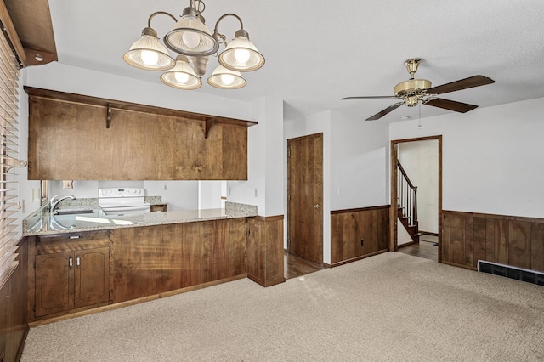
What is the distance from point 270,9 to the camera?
5.94 feet

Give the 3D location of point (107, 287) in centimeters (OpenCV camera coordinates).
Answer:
(-168, 109, 287)

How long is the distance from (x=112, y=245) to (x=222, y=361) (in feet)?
5.41

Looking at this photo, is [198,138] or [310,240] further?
[310,240]

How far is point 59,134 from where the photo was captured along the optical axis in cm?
267

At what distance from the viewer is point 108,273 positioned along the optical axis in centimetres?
287

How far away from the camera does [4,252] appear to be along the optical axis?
162 centimetres

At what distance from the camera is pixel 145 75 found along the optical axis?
296 centimetres

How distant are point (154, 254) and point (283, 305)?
1.54 meters

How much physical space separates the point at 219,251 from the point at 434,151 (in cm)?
568

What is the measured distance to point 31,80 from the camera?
2.57m

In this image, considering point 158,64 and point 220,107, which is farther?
point 220,107

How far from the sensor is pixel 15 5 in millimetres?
1472

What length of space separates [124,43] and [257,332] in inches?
106

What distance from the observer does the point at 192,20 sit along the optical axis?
124 centimetres

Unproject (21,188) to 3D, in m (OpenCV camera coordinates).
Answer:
(-2.05, 0.06, 2.30)

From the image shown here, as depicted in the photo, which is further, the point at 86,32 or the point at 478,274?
the point at 478,274

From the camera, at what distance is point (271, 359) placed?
6.89 ft

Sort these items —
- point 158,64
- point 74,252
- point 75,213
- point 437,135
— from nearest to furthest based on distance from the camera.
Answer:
point 158,64 → point 74,252 → point 75,213 → point 437,135

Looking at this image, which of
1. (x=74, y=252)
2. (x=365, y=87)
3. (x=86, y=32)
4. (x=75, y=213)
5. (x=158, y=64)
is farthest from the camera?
(x=75, y=213)

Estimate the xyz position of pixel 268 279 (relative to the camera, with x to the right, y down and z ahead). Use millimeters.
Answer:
(-49, 1263, 3584)

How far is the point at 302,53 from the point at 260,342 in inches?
96.8

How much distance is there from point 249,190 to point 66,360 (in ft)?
8.14
